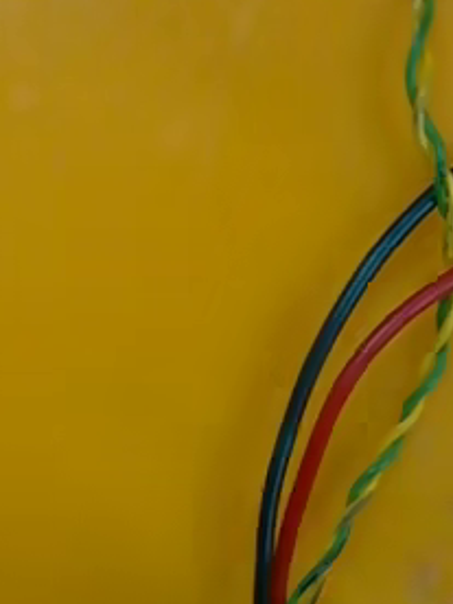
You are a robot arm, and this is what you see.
The actual distance between point (88, 254) and point (392, 546) is close to five centimetres.
The distance between the camera and point (392, 333) comes out to nine centimetres.
Point (392, 585) and point (191, 222) sit about five centimetres from each other.
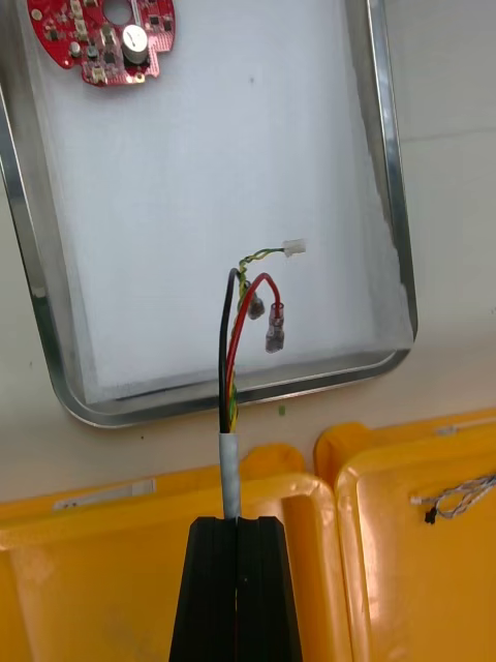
The actual distance between point (398, 122) and point (320, 321) is close to sixteen centimetres.
The distance between the camera and point (310, 71) comes out to twenty-nine centimetres.
Point (310, 71) and point (441, 201) sit about fourteen centimetres from each other.
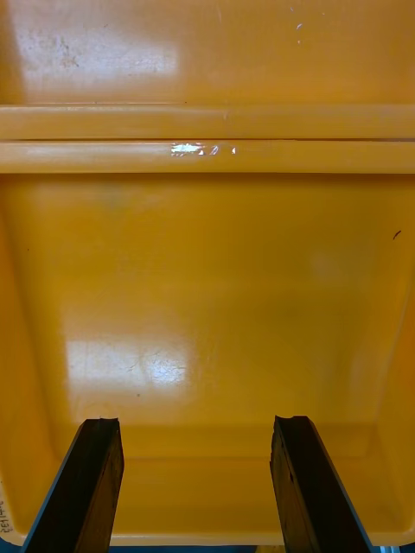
The actual distance between point (117, 410) and point (34, 292) is close to thirteen centimetres.
The distance between the camera and point (257, 448) comes out to thirty-two centimetres.
Point (253, 26) and point (353, 181) sit about twelve centimetres from each other.
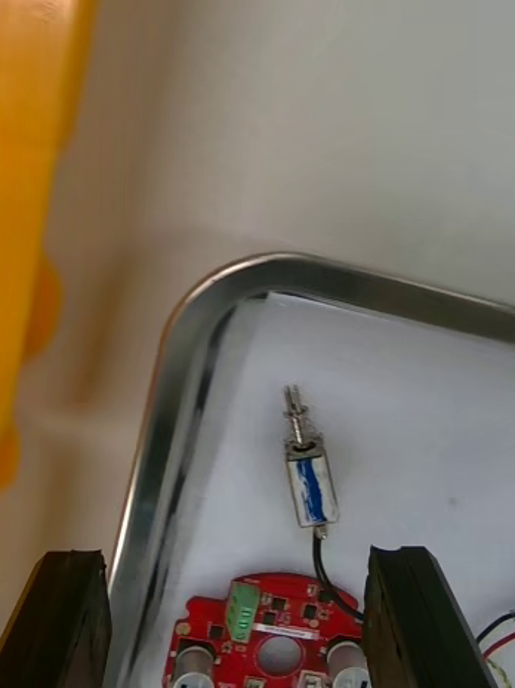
The actual distance between point (422, 145) and point (326, 22) is close to five centimetres.
The distance between the camera and point (326, 22) comes out to eighteen centimetres.
Point (212, 252) and point (463, 351) sit about ten centimetres from each other.
